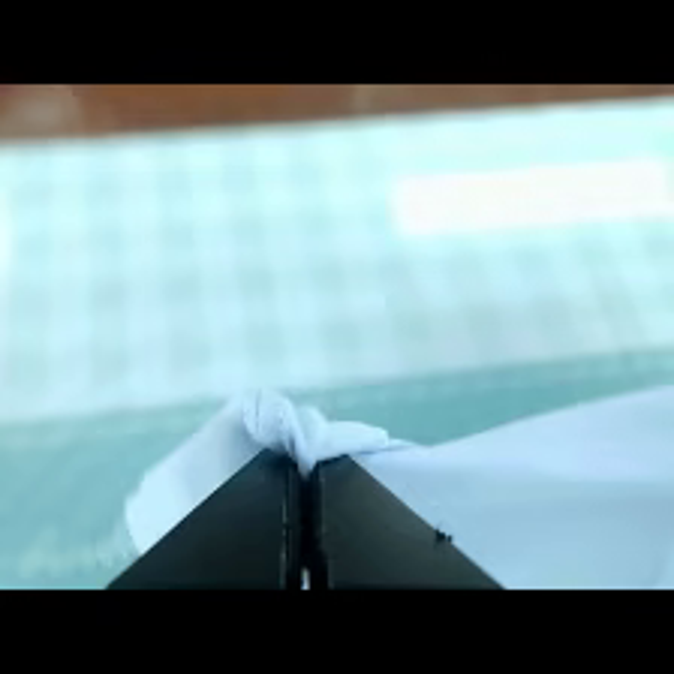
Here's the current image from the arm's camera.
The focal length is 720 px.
Could you figure out which of point (127, 440) and point (242, 227) is farther away?
Answer:
point (242, 227)
Quick one: depth of point (182, 145)? Give it in m. Leave out the unit.
Answer:
0.840
camera to point (389, 380) distance pls
Give it in m. Leave out the unit.
Answer:
0.718
From this vantage point, how far off is point (43, 311)? Give it in m. Leave out the unit.
Answer:
0.727
